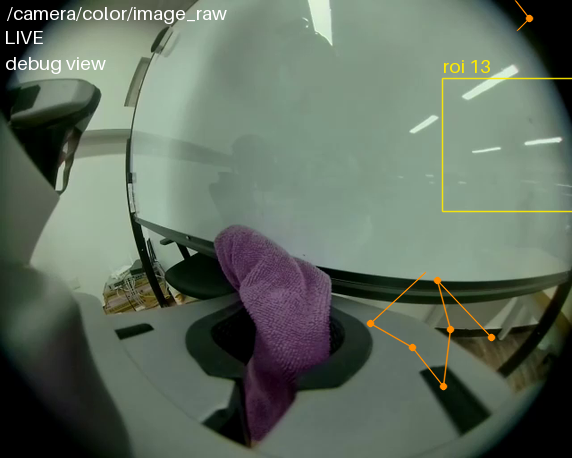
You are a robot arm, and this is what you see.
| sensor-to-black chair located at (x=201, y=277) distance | 26.5 inches |
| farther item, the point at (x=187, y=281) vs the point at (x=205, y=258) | the point at (x=205, y=258) |
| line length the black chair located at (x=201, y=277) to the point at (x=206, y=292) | 4.9 inches |
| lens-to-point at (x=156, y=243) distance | 34.5 inches |
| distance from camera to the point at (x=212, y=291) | 23.4 inches |
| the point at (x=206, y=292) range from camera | 23.1 inches |
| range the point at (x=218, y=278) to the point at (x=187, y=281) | 7.4 inches |
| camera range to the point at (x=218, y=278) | 26.6 inches |
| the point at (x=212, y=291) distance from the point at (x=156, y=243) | 30.1 inches |
